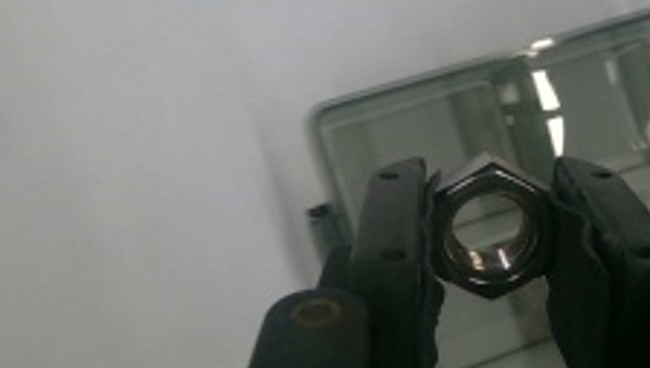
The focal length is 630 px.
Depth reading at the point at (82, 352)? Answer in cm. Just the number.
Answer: 21.7
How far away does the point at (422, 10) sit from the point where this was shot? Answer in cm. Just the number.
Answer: 21.4
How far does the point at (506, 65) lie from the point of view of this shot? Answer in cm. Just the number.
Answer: 21.2
